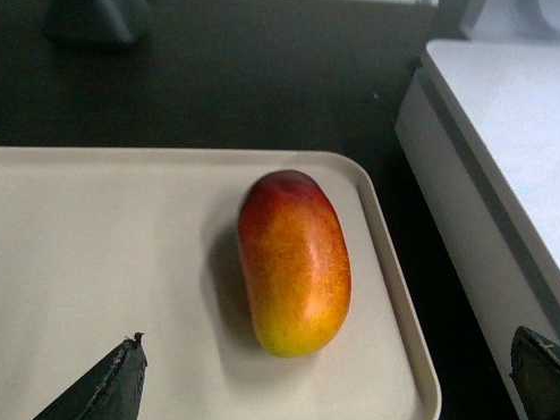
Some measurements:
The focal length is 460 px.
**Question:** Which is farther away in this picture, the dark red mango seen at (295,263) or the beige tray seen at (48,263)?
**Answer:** The beige tray.

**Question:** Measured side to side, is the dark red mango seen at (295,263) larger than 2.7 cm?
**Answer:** yes

